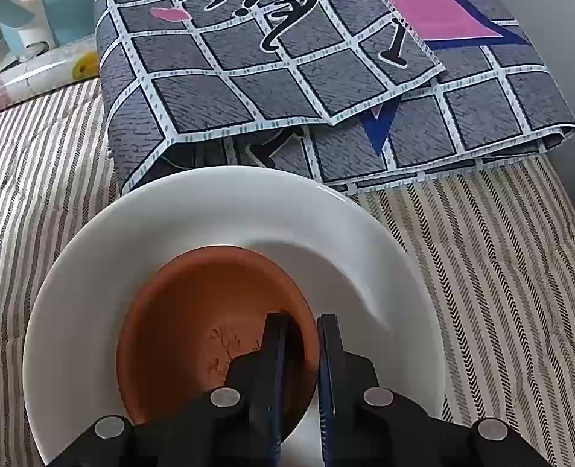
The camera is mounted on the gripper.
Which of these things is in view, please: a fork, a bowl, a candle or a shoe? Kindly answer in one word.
Bowl
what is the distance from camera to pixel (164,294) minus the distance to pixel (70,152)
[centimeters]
-8.7
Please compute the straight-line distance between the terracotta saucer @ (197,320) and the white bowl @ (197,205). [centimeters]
3.9
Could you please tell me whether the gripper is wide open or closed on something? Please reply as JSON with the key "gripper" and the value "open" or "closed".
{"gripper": "closed"}
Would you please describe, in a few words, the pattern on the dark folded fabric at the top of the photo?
White grid lines with black markings
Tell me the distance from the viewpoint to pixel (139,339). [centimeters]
11.4
